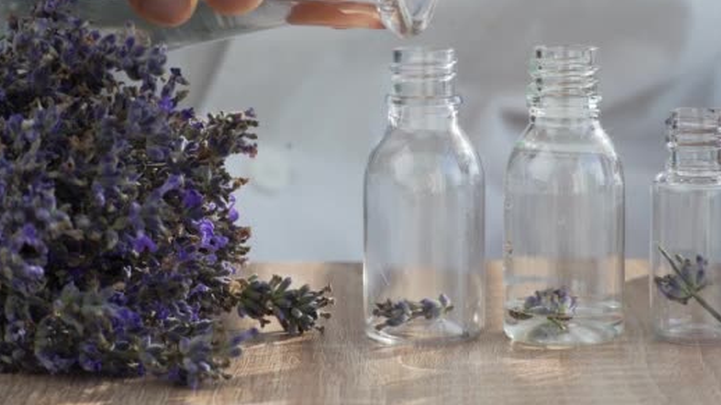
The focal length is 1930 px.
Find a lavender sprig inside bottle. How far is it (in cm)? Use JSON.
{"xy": [686, 283], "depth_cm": 56.7}
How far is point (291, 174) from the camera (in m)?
0.746
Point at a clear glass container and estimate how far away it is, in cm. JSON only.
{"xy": [563, 210], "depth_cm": 57.3}
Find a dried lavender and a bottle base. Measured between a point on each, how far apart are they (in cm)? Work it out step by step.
Dried lavender: at (284, 304), depth ≈ 55.3 cm
Bottle base: at (564, 331), depth ≈ 55.9 cm
Offset across the image ≈ 8.1 cm
Depth offset = 55.9 - 55.3 = 0.6 cm
Straight-line distance = √(offset across the image² + depth offset²) = √(8.1² + 0.6²) = 8.1 cm
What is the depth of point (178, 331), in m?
0.511
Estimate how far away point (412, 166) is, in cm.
56.8
